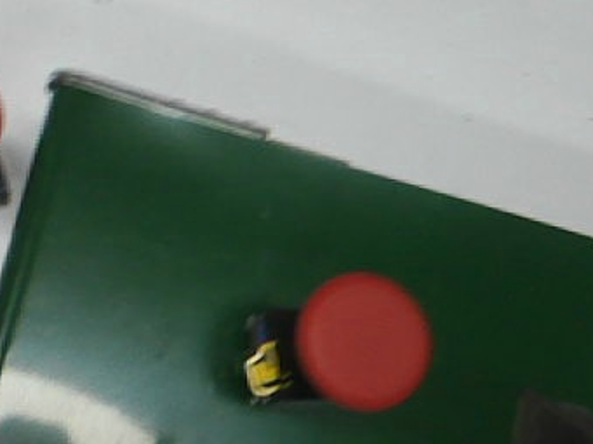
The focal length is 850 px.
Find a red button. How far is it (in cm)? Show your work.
Location: (362, 335)
Edge pixels: (314, 292), (413, 391)
Size in the image = √((413 − 314)² + (391 − 292)²) = 140 px
Real size ≈ 3.4 cm
Depth = focal length × real size ÷ size in the image = 850 × 3.4 ÷ 140 = 20.6 cm
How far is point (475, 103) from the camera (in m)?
0.417
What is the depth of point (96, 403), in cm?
28.4
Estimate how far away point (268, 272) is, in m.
0.306
